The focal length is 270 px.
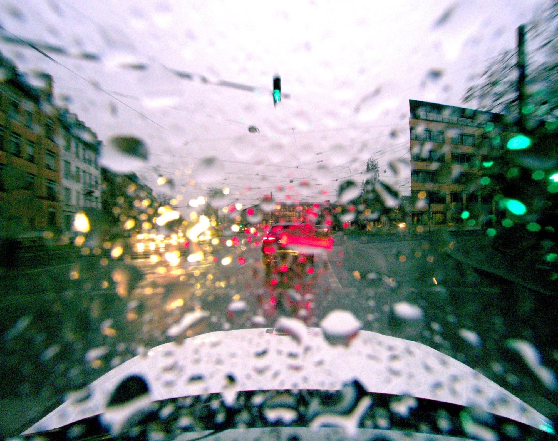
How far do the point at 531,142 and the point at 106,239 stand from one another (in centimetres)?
4123

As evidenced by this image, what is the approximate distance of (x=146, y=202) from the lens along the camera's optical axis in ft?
153

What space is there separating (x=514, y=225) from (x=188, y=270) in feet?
42.1

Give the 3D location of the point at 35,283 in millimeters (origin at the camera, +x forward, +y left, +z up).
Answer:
(6911, 6144, -1586)

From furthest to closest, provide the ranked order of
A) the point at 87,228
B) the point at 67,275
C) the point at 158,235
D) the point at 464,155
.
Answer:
1. the point at 87,228
2. the point at 158,235
3. the point at 464,155
4. the point at 67,275

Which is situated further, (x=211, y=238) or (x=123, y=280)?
(x=211, y=238)

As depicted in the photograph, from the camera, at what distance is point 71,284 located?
7.06 m

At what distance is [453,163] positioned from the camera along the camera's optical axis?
154 ft

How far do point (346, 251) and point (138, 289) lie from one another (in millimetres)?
10574

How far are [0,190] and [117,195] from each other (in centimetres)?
1074

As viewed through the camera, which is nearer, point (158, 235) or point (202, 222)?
point (158, 235)

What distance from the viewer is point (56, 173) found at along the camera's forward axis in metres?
33.3

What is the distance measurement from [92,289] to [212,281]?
9.28 feet

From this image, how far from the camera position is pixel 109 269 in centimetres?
957

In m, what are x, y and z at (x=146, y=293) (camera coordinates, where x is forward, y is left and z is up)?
(6.16, 3.01, -1.63)

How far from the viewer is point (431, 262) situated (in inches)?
405

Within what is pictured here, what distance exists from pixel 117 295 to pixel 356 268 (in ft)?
22.5

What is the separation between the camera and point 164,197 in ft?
194

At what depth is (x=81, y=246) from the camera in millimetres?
24599

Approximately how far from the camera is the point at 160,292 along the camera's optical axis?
20.6ft

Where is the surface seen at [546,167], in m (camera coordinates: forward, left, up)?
(6.54, -6.62, 1.29)

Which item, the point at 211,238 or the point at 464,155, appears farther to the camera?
the point at 211,238

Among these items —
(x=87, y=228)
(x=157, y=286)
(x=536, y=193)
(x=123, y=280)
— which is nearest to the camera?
(x=157, y=286)
